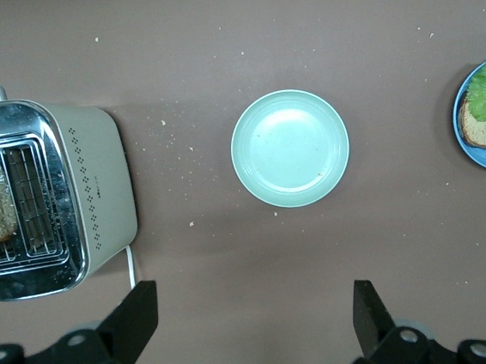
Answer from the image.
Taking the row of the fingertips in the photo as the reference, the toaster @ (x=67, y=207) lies above it.
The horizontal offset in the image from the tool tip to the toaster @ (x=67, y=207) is 0.250 m to the left.
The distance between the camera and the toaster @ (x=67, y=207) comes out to 0.409 m.
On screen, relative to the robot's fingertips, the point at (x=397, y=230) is higher.
